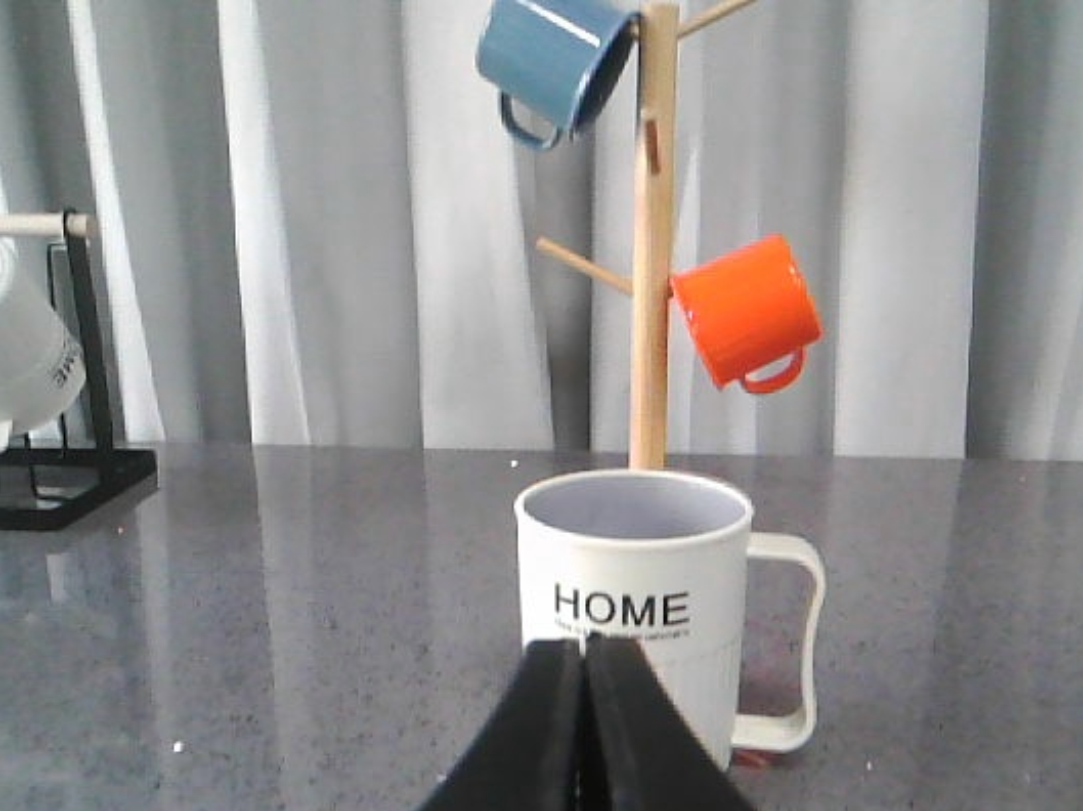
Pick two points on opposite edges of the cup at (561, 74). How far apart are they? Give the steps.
Actual size ≈ 7.6 cm
Edge pixels: (482, 74), (619, 74)
Size in pixels = 619 − 482 = 137 px
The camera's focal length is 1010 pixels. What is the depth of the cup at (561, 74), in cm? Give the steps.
Distance from the camera = focal length × actual size ÷ size in pixels = 1010 × 7.6 ÷ 137 = 56.0 cm
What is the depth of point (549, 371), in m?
0.78
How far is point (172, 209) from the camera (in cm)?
76.6
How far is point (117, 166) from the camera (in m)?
0.73
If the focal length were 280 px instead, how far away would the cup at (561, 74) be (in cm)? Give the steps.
Distance from the camera = focal length × actual size ÷ size in pixels = 280 × 7.6 ÷ 137 = 15.5 cm
